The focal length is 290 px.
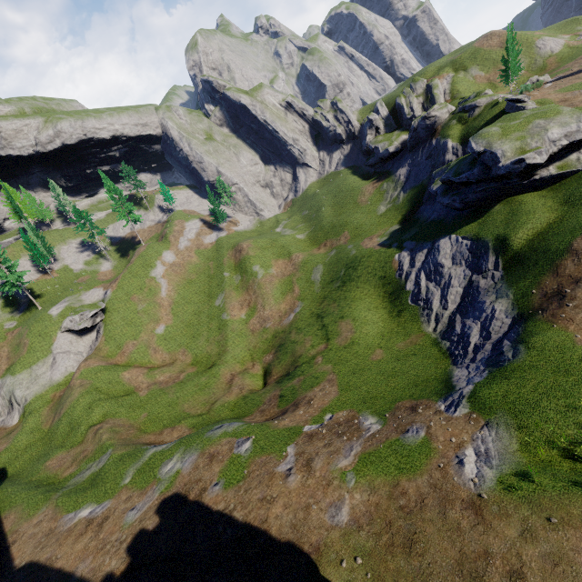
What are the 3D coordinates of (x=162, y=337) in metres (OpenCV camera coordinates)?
(-22.36, 8.14, 50.56)

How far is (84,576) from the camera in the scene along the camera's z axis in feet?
62.5

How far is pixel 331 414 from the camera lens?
26109 mm

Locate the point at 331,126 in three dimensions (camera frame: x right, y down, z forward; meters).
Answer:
(9.80, -39.73, 70.44)

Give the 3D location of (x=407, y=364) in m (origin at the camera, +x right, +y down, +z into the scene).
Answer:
(11.69, 7.32, 29.11)

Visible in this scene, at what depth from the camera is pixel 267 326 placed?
47.6m

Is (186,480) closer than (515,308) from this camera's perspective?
Yes

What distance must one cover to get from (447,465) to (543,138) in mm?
31561

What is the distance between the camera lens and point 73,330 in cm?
5044

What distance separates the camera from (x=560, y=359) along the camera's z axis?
18.6m

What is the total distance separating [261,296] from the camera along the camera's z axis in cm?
5181

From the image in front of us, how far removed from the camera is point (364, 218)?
54.7 meters

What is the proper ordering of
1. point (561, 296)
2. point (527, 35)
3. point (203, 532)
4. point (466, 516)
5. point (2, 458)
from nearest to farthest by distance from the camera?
point (466, 516), point (203, 532), point (561, 296), point (2, 458), point (527, 35)

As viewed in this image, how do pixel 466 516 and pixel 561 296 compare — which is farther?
pixel 561 296

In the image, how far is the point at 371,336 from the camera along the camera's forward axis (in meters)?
35.1

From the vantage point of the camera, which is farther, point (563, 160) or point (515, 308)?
point (563, 160)

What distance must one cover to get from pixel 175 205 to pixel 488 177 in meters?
67.6

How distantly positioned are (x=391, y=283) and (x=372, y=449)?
80.8 feet

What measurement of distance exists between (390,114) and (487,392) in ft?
219

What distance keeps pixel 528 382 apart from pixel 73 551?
110 feet

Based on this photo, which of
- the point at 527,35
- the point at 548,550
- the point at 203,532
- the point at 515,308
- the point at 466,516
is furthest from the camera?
the point at 527,35

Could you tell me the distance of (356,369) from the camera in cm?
3139

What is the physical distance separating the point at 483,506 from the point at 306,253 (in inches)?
1826
